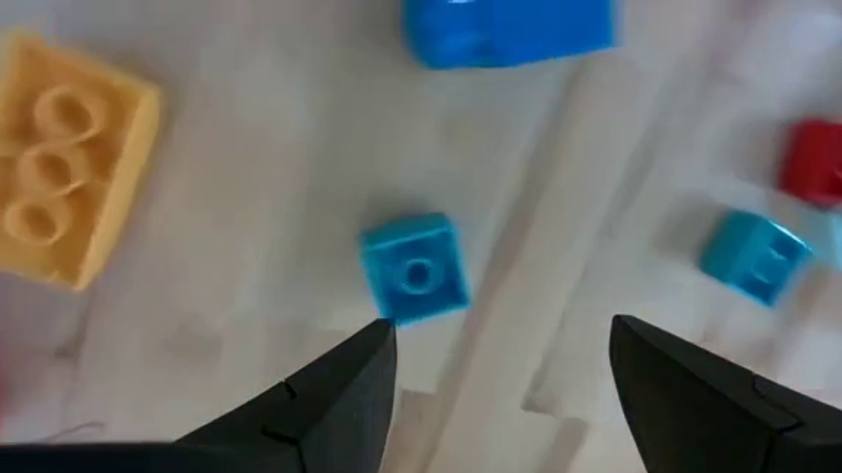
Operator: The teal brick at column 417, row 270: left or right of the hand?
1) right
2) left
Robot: 2)
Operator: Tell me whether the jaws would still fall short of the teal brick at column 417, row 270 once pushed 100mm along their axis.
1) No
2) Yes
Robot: 1)
